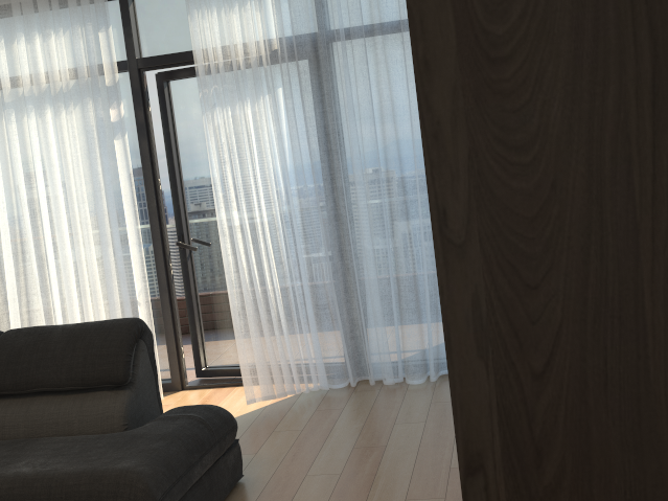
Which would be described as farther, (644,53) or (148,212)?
(148,212)

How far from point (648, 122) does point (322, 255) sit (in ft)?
15.2

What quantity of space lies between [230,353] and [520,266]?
5.25 metres

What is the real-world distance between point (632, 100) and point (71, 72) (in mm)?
5141

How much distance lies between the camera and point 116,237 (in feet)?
17.9

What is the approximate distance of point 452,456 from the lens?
404 cm

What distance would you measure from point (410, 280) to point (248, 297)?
903mm

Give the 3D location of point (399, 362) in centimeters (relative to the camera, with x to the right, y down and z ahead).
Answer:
(37, 64, 530)

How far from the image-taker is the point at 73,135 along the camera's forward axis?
5.45m

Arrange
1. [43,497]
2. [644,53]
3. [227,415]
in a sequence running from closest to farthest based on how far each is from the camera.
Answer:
[644,53]
[43,497]
[227,415]

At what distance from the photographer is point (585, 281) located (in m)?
0.77

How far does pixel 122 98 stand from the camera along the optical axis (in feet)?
18.7

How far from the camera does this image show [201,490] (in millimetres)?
3552

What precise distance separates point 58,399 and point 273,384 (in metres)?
1.48

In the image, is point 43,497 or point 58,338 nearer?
point 43,497

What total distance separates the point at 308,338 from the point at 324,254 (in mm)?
488

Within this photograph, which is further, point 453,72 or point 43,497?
point 43,497

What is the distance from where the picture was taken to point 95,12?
5.34 meters

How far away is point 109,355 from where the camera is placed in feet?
12.5

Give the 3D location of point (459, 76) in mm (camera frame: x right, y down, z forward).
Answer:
(105, -145, 769)

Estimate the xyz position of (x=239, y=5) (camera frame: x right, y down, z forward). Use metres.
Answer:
(-0.53, -1.37, 5.17)

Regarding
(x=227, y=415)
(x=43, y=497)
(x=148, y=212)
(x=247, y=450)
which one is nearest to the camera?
(x=43, y=497)

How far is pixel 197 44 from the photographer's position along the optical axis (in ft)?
17.0
